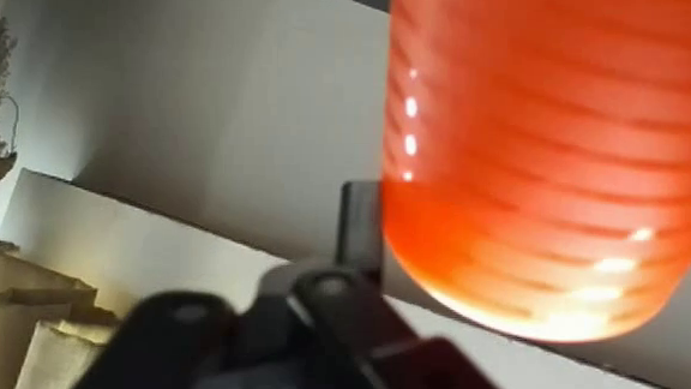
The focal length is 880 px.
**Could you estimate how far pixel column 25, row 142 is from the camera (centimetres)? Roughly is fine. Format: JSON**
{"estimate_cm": 145}

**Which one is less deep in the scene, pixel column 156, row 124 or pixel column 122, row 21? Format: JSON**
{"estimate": "pixel column 156, row 124"}

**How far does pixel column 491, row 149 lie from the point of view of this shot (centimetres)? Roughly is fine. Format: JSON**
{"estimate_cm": 12}

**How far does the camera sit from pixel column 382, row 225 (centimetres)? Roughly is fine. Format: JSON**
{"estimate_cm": 14}

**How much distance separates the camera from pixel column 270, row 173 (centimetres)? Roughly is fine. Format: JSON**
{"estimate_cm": 96}

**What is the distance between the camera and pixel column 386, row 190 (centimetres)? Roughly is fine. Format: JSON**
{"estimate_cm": 15}

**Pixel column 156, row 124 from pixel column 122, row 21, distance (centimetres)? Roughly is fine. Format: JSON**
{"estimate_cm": 28}

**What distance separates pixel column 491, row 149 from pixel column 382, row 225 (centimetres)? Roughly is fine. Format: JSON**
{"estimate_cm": 3}

